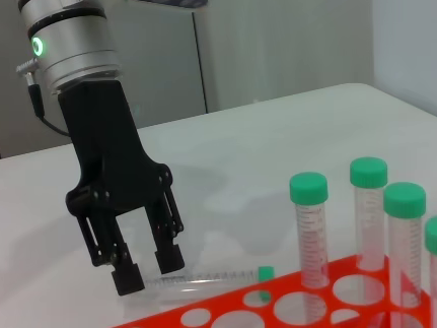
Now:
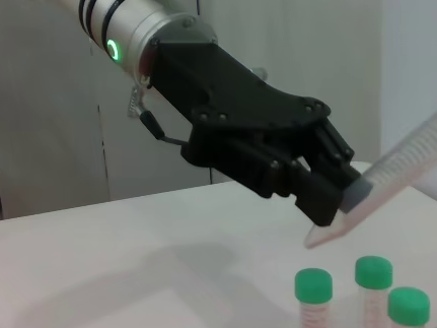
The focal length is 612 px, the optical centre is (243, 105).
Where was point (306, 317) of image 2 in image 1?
[303, 220]
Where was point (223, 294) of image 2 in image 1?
[222, 215]
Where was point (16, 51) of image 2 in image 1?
[0, 0]
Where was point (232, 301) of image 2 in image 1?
[232, 220]
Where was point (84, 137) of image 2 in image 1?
hidden
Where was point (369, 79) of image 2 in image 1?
[361, 3]
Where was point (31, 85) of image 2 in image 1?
[19, 35]
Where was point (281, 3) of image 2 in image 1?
out of view
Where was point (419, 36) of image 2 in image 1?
out of view
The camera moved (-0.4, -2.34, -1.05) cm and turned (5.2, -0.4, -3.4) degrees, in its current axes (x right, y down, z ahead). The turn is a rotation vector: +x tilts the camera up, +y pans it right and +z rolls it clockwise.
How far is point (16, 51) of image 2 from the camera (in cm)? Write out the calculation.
Same point in image 1: (0, 0)
Lens distortion: small
Corrected for the turn = (0, 0) rotated by (-5.2, 0.4, 3.4) degrees = (13, 43)
Parallax in y = 43 - 51 = -8 px, too small to triangulate
Depth by eye ≈ 212.3 cm
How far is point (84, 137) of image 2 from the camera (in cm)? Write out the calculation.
Same point in image 1: hidden, so can't triangulate
Depth by eye ≈ 225.3 cm
